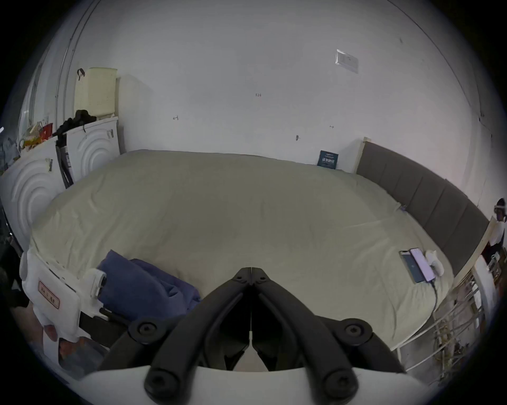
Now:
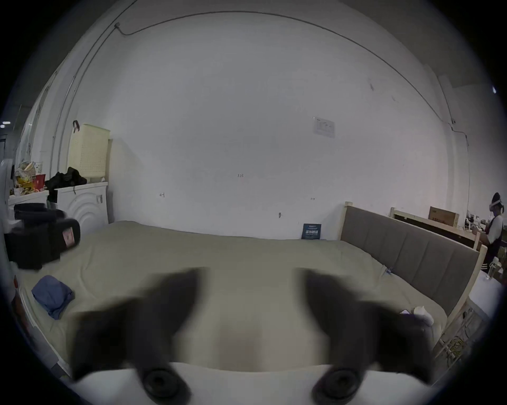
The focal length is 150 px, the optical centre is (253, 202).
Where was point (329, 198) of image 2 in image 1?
[348, 129]
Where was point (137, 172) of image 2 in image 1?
[148, 100]
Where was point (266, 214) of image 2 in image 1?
[283, 135]
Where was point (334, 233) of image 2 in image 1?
[351, 165]
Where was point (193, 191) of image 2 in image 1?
[208, 111]
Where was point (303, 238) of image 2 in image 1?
[319, 165]
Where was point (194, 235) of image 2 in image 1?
[208, 154]
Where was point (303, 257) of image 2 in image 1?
[319, 178]
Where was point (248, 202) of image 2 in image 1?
[265, 121]
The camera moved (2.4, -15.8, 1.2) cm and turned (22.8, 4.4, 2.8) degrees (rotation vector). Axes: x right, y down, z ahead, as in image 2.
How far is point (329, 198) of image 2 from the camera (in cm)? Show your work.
Match in image 1: (348, 129)
Lens distortion: too large to triangulate
Depth ≈ 119.4 cm
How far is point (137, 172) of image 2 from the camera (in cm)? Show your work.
Match in image 1: (148, 100)
Lens distortion: too large to triangulate
Depth ≈ 103.9 cm
